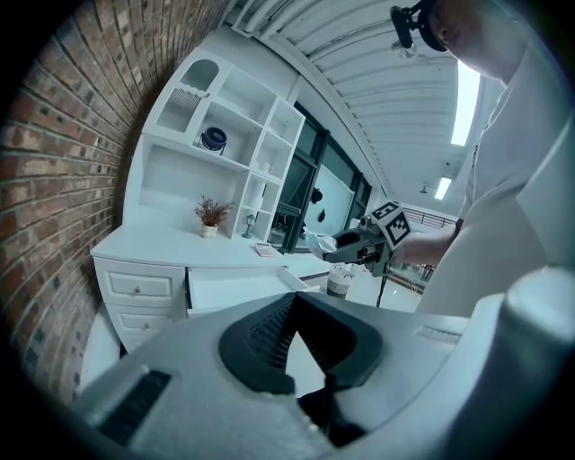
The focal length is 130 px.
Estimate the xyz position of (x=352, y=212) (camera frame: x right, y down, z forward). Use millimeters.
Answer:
(1608, -406, 3259)

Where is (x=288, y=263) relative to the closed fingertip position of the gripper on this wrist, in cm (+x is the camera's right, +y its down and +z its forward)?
(-1.2, 17.6, 75.1)

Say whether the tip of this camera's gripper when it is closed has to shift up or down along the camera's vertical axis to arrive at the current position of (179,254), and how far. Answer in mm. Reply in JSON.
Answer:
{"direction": "down", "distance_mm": 64}

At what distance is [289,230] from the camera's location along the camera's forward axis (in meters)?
2.219

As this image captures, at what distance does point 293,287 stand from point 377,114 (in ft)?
8.428

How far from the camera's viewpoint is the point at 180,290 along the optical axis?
46.3 centimetres

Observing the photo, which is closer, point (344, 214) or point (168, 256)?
point (168, 256)

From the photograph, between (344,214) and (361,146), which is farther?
(344,214)

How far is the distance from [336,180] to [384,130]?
1.287 m

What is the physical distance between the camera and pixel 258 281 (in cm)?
75.3

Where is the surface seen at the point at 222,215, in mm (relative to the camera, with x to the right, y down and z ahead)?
(-435, -86, 824)

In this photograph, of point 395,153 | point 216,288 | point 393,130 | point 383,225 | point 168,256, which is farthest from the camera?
point 395,153

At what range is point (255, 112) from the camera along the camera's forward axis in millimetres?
942

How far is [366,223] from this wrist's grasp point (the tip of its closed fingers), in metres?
0.255

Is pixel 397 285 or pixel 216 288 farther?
pixel 397 285

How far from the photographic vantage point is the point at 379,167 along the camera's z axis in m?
2.842

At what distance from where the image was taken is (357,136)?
1.977 metres

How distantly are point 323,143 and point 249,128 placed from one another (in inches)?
61.62

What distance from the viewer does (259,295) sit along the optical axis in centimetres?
64.2

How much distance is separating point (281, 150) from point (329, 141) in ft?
5.231

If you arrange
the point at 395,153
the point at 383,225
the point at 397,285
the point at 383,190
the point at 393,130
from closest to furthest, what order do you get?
the point at 383,225
the point at 393,130
the point at 395,153
the point at 397,285
the point at 383,190

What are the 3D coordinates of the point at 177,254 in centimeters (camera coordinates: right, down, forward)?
(-49.7, 11.7, 49.6)

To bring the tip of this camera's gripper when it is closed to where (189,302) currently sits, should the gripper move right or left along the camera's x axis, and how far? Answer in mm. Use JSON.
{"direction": "left", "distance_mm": 373}

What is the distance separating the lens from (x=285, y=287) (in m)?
0.787

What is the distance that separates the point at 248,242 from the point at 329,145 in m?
2.300

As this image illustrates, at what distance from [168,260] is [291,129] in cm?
130.1

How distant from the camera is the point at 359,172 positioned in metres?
3.068
